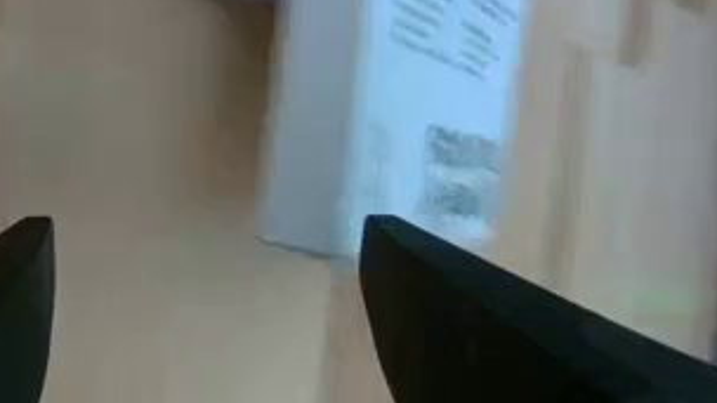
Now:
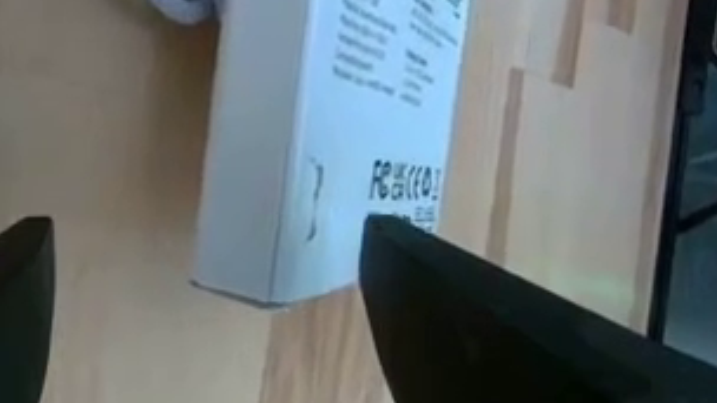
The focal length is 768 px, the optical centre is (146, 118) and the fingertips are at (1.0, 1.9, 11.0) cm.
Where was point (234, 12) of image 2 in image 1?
out of view
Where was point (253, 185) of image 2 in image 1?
[317, 146]
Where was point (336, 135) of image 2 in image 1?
[395, 99]
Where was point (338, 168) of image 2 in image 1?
[398, 131]
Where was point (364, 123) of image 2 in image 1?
[422, 89]
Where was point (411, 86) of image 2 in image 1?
[468, 55]
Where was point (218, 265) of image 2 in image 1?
[283, 220]
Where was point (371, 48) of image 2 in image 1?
[427, 16]
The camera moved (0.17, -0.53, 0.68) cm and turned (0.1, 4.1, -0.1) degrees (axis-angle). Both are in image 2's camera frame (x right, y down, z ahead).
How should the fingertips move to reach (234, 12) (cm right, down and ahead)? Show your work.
In image 1: out of view, so can't triangulate
Depth by eye ≈ 11.3 cm
Right of the camera = (x - centre x) · depth / focal length = (234 - 146) · 11.3 / 768 = 1.3 cm
Down from the camera = (y - centre y) · depth / focal length = (12 - 118) · 11.3 / 768 = -1.6 cm
From the fingertips = (right, down, depth) - fingertips = (1.3, -1.6, 11.3) - (1.0, 1.9, 11.0) = (0.3, -3.5, 0.3) cm
Between the fingers? no
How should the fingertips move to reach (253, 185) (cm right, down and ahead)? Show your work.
In image 1: (317, 146)
Lens distortion: small
Corrected for the turn = (317, 146) rotated by (-0.1, -4.1, 0.1) degrees = (260, 147)
Disparity in y = 147 - 185 = -38 px
Pixels from centre = 147 - 118 = 29 px
Depth = (focal length · move down - pixels from centre · move ahead) / disparity = (768 · (-0.53) - 29 · 0.68) / (-38) = (-407.04 - 19.72) / (-38) = -426.76 / (-38) = 11.2 cm
Right of the camera = (x - centre x) · depth / focal length = (253 - 146) · 11.2 / 768 = 1.6 cm
Down from the camera = (y - centre y) · depth / focal length = (185 - 118) · 11.2 / 768 = 1.0 cm
From the fingertips = (right, down, depth) - fingertips = (1.6, 1.0, 11.2) - (1.0, 1.9, 11.0) = (0.6, -0.9, 0.2) cm
Between the fingers? maybe
